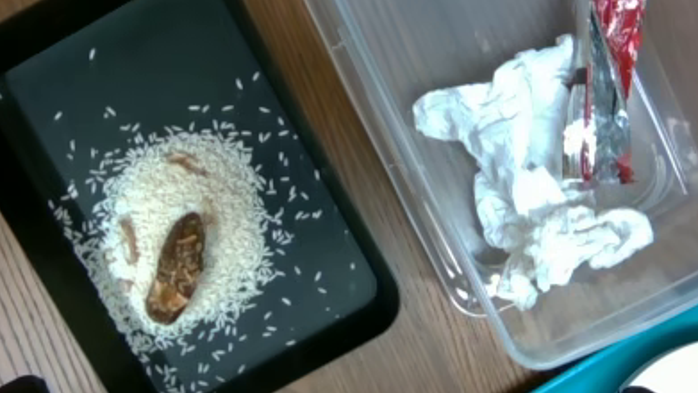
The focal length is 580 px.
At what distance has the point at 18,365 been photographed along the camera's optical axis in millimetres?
377

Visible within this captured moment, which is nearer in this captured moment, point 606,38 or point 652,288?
point 606,38

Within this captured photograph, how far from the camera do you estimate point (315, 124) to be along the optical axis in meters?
0.380

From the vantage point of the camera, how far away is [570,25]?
0.384 m

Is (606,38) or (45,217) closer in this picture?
(606,38)

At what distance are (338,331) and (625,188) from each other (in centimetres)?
21.4

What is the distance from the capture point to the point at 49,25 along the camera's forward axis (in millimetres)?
353

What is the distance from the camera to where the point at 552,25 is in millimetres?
384

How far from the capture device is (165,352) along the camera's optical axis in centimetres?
38.1

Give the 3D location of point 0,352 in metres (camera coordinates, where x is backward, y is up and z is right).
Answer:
(-0.375, -0.104, -0.231)

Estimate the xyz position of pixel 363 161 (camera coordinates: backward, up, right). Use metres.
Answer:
(-0.384, 0.023, 0.009)

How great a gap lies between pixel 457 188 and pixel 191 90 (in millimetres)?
184

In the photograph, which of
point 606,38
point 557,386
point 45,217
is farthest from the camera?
point 557,386

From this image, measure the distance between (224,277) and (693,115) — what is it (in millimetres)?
319

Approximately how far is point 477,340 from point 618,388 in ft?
0.343

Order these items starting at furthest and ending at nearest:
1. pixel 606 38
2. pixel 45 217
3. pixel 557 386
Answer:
pixel 557 386, pixel 45 217, pixel 606 38

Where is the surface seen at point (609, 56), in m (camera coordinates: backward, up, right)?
(-0.339, 0.081, 0.151)

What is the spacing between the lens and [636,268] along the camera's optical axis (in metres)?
0.394

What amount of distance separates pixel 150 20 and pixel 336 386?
0.270m

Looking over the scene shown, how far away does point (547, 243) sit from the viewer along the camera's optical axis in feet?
1.087

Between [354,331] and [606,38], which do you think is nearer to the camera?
[606,38]

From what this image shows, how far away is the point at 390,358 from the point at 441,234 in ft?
0.299

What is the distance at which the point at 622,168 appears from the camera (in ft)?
1.139
